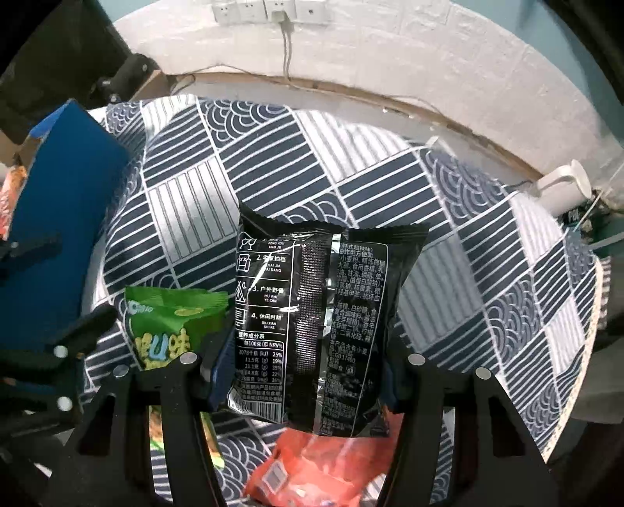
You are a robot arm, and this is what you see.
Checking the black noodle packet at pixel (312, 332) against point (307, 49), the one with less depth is the black noodle packet at pixel (312, 332).
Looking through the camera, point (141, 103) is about 21.6 centimetres away.
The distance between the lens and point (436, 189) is 16.7 centimetres.
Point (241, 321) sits 9.3 centimetres from the camera.
